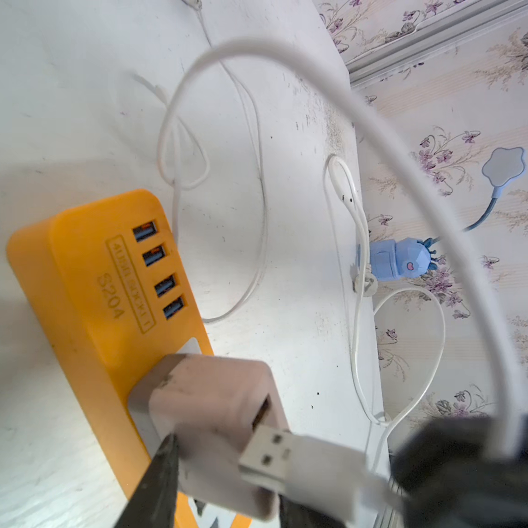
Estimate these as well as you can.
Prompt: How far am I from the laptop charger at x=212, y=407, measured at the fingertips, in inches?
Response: About 0.8 inches from the laptop charger at x=212, y=407.

